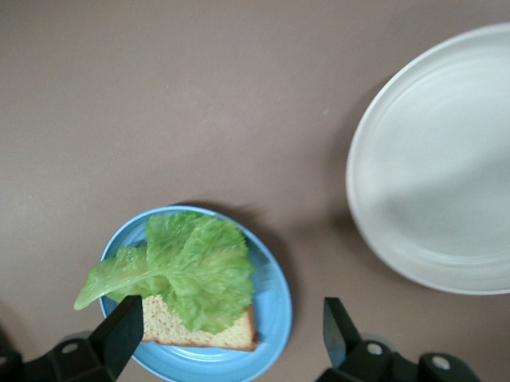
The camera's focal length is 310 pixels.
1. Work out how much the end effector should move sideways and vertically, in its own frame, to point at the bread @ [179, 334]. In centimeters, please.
left 6.7 cm / down 10.4 cm
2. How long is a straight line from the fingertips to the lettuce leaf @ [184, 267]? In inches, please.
4.8 in
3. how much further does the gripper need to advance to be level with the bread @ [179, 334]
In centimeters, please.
14.1 cm
